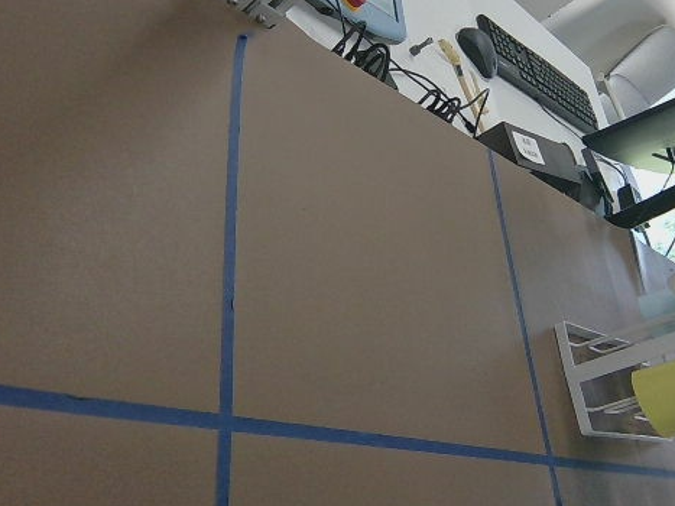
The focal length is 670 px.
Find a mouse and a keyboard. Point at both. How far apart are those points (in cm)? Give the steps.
Mouse: at (474, 42), depth ≈ 124.6 cm
Keyboard: at (526, 71), depth ≈ 140.7 cm
Difference across the image ≈ 12.8 cm
Depth difference = 140.7 - 124.6 = 16.1 cm
Straight-line distance = √(difference across the image² + depth difference²) = √(12.8² + 16.1²) = 20.6 cm
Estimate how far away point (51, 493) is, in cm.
34.3
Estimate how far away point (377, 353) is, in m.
0.57
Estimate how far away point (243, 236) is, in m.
0.52
